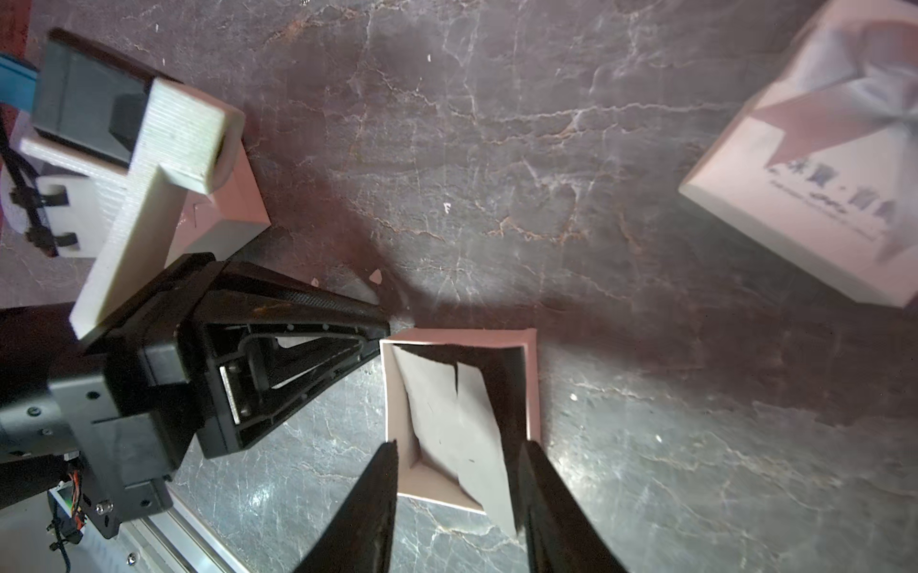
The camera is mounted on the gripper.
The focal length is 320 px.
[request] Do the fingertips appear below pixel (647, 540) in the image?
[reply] no
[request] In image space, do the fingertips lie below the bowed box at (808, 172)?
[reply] yes
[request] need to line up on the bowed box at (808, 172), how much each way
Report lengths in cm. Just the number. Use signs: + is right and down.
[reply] (+12.0, -7.0)
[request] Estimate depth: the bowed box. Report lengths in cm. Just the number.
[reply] 10.9
